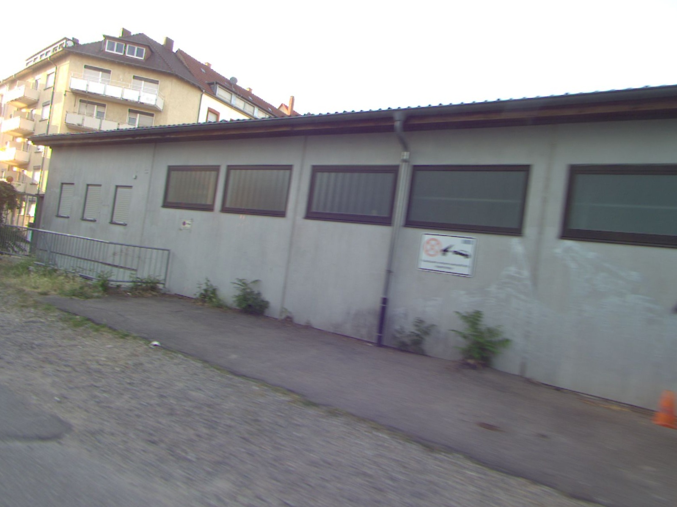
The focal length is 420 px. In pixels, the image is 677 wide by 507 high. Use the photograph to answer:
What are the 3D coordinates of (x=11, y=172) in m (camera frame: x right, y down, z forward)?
(-32.77, -7.83, 42.62)

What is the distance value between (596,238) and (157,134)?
31.2ft

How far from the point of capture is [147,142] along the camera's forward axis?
435 inches

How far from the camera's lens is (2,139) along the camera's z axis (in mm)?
45546

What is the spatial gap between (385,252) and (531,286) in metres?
2.38

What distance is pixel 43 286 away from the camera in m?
7.99

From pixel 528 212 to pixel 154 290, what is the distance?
7.99 metres

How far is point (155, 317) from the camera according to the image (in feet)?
23.3

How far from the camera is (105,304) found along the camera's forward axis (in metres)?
7.72

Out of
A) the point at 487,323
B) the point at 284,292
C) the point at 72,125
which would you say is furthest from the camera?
the point at 72,125

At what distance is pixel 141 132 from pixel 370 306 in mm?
7274

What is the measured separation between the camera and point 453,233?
6.61m

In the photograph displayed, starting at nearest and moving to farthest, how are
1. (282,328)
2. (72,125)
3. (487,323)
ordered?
(487,323) < (282,328) < (72,125)

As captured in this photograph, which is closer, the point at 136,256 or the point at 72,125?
the point at 136,256

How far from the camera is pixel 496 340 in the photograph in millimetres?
6133

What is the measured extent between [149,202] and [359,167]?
20.0 ft

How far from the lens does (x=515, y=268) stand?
6107 millimetres

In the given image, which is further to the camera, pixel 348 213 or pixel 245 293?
pixel 245 293

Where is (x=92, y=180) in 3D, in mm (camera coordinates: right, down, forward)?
(-7186, -2049, 12388)

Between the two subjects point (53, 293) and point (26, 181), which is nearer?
point (53, 293)

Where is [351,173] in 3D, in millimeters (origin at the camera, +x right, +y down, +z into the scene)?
(241, -1430, 7751)

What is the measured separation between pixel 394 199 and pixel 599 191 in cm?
306

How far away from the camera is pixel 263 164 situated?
8896 millimetres
